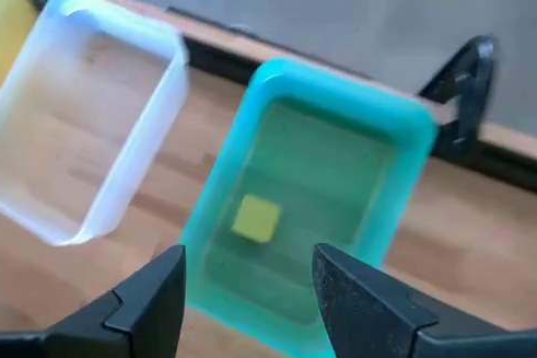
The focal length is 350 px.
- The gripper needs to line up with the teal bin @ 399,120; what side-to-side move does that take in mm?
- 123 millimetres to the right, roughly.
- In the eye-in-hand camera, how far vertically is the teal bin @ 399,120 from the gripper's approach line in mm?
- Around 18 millimetres up, I think.
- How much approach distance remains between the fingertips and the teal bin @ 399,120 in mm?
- About 170 millimetres, forward only.
